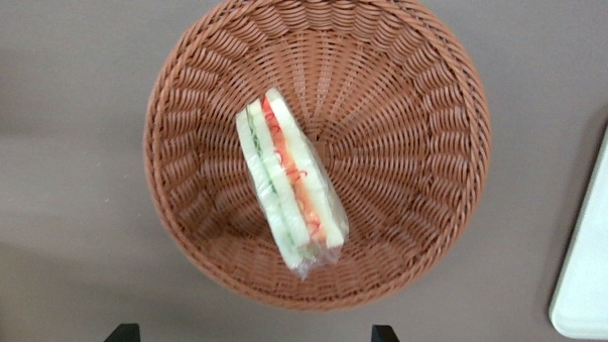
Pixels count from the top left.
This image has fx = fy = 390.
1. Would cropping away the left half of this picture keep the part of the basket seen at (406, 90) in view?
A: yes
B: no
A: yes
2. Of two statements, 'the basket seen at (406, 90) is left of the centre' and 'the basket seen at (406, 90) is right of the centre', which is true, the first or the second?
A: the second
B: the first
A: the second
